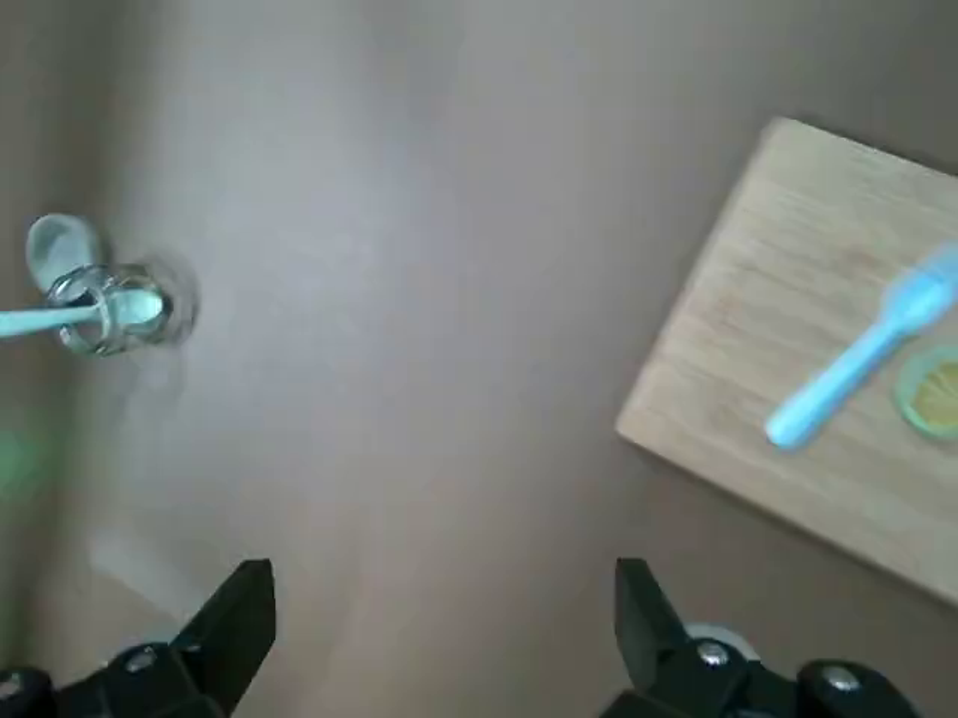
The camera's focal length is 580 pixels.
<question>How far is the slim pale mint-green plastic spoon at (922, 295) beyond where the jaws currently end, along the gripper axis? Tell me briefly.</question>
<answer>Close to 205 millimetres.</answer>
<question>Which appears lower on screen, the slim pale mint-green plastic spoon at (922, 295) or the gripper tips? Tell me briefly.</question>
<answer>In the image, the gripper tips appear lower than the slim pale mint-green plastic spoon at (922, 295).</answer>
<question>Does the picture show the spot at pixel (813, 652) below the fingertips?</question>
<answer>Yes.</answer>
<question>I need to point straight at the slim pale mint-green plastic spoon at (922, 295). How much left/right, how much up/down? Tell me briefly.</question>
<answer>Adjust 277 millimetres right and 72 millimetres up.</answer>
